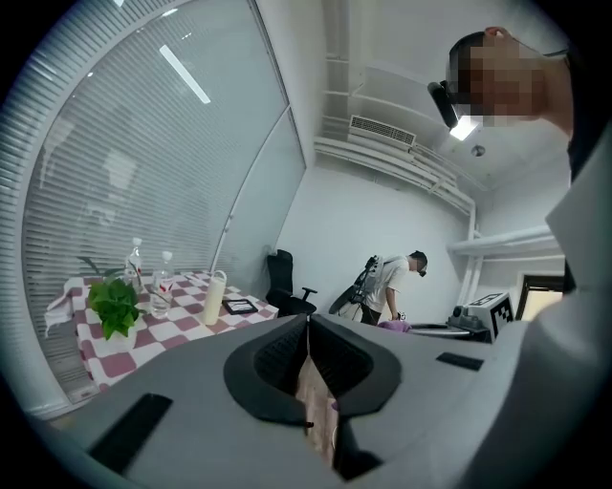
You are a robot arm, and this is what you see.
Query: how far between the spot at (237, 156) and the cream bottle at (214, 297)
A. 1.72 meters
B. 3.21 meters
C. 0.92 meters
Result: C
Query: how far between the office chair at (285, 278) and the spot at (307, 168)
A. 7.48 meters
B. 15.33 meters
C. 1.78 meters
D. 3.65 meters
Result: C
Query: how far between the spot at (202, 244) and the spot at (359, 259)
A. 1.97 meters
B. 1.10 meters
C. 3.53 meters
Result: A
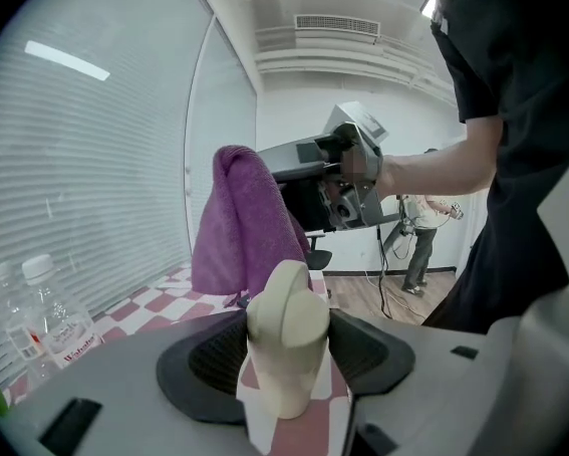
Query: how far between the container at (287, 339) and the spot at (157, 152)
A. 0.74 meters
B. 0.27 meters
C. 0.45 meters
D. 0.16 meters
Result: A
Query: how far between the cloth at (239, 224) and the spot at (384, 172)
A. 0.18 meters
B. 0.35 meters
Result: A
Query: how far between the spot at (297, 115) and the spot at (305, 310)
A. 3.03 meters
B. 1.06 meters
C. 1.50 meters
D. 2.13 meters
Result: D
